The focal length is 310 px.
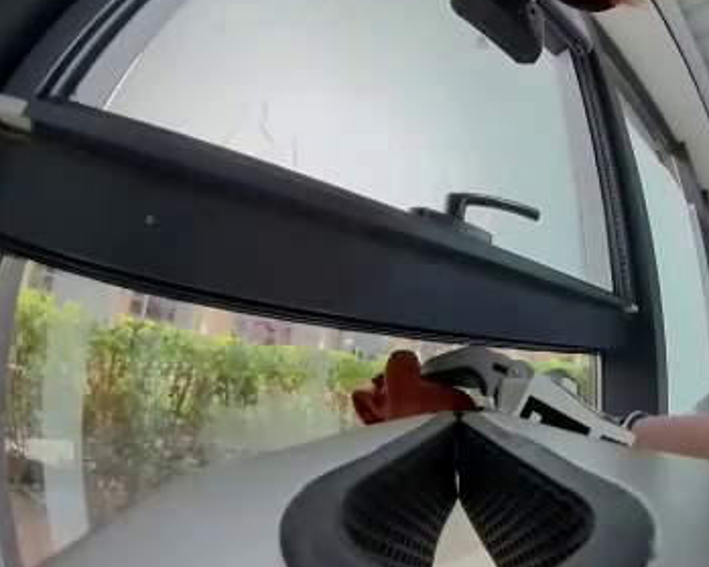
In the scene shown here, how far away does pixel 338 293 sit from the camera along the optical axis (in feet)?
0.784

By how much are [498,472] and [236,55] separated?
1.335ft

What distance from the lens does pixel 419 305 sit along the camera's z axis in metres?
0.265

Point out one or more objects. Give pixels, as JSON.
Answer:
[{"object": "hedge", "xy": [151, 376]}]

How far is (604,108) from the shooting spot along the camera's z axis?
52.0cm

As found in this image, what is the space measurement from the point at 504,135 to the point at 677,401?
115.3 centimetres

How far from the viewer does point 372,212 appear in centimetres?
25.2

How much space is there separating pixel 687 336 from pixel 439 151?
1425mm

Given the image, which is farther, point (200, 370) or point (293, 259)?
point (200, 370)

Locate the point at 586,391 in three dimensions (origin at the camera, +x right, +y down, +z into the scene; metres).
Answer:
(0.423, 0.220, 0.459)

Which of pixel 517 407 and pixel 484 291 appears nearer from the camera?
pixel 517 407

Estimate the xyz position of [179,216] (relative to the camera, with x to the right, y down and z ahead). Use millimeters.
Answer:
(-118, -42, 204)

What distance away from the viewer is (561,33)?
0.553m

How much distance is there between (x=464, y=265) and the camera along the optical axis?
0.288m

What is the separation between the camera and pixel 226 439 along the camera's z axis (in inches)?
10.98

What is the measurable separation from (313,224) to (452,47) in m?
0.445

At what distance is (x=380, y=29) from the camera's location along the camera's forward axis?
0.370 meters

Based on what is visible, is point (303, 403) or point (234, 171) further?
point (303, 403)
